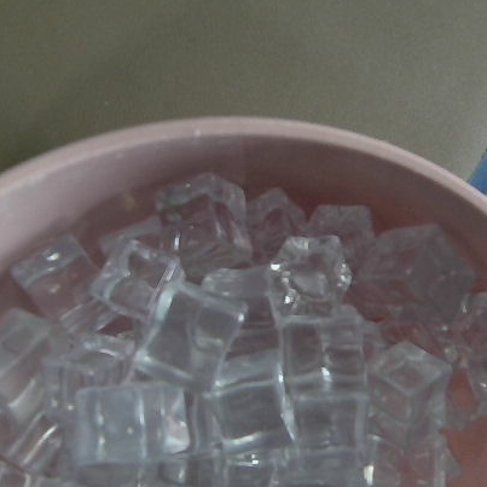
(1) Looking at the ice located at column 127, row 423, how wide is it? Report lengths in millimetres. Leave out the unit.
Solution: 20
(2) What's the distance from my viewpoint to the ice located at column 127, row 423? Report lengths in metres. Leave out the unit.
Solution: 0.15
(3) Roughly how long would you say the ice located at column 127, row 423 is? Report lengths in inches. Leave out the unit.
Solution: 1
